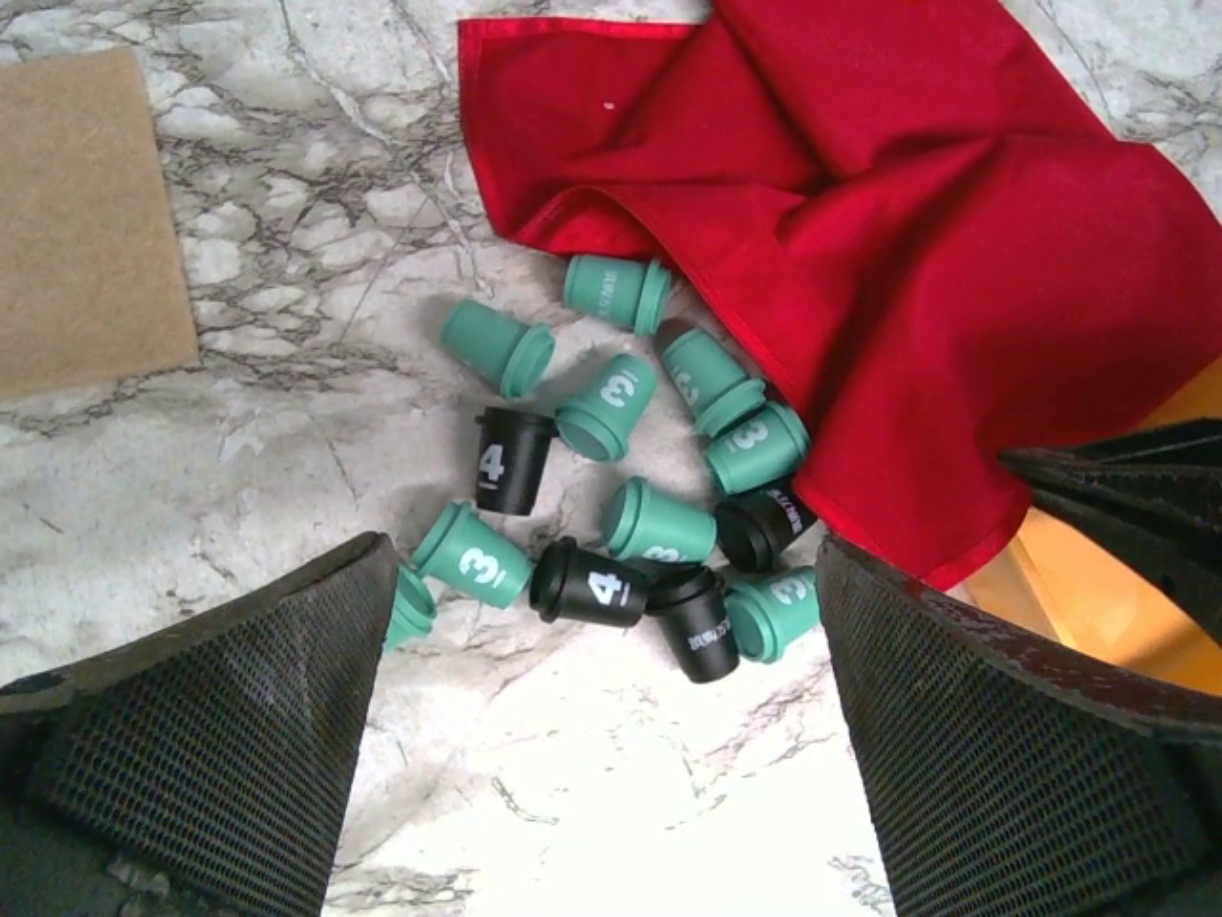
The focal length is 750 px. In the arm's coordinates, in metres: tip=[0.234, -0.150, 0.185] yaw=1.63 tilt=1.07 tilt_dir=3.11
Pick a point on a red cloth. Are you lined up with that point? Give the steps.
Red cloth: at (965, 276)
Spot straight below the gripper: (533, 577)
Offset right in the image ≈ 0.174 m
Offset up in the image ≈ 0.123 m
Image right, in the arm's axes = (cos(yaw), sin(yaw)) = (cos(1.63), sin(1.63)) = (-0.059, 0.998)
Image up, in the arm's axes = (-sin(yaw), cos(yaw)) = (-0.998, -0.059)
Move = offset right × image right + offset up × image up = 0.174 × (-0.059, 0.998) + 0.123 × (-0.998, -0.059) = (-0.133, 0.166) m
New position = tip + move = (0.234, -0.150) + (-0.133, 0.166) = (0.101, 0.016) m
Length of the move = √((-0.133)² + 0.166²) = 0.213 m
Lined up (within 0.02 m)? 0.213 ≥ 0.02, so no
